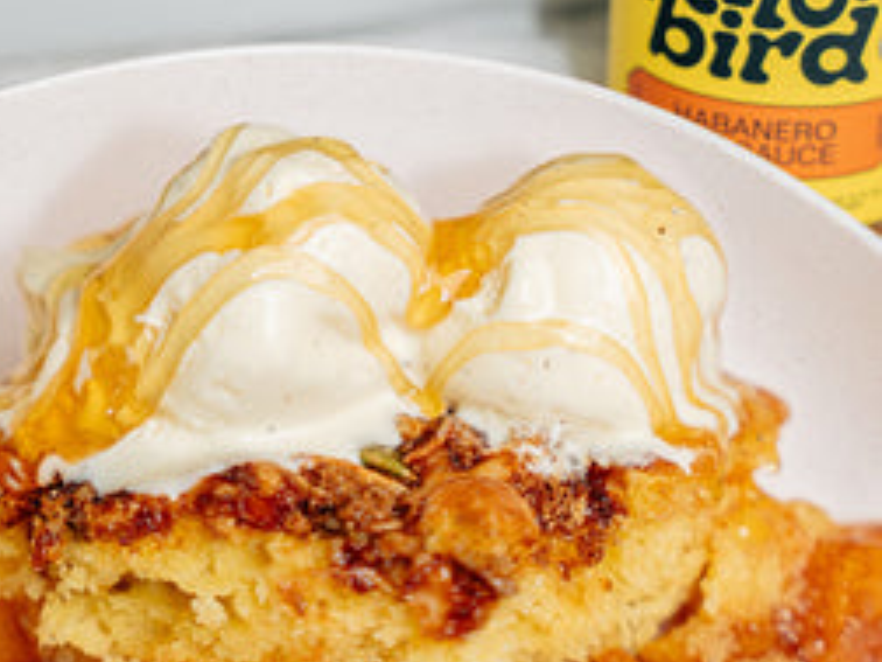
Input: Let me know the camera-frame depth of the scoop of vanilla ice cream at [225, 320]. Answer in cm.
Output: about 47 centimeters
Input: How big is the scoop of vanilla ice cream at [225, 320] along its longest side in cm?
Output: about 7 centimeters
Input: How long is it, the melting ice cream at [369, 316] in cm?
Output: about 10 centimeters
